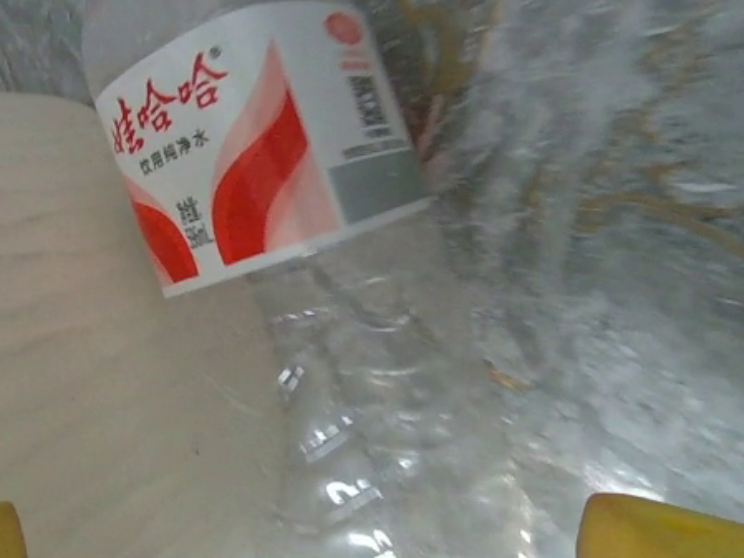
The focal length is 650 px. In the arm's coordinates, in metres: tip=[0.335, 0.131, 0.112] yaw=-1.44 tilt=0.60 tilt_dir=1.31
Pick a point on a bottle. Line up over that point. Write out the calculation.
Bottle: at (244, 93)
Where the gripper would land: (492, 346)
Error right in the image ≈ -0.034 m
Error up in the image ≈ 0.064 m
Image right, in the arm's axes = (cos(yaw), sin(yaw)) = (cos(-1.44), sin(-1.44)) = (0.130, -0.991)
Image up, in the arm's axes = (-sin(yaw), cos(yaw)) = (0.991, 0.130)
Move = error right × image right + error up × image up = -0.034 × (0.130, -0.991) + 0.064 × (0.991, 0.130) = (0.059, 0.042) m
New position = tip + move = (0.335, 0.131) + (0.059, 0.042) = (0.394, 0.173) m
Length of the move = √(0.059² + 0.042²) = 0.072 m
Already lined up (within 0.02 m)? 0.072 ≥ 0.02, so no
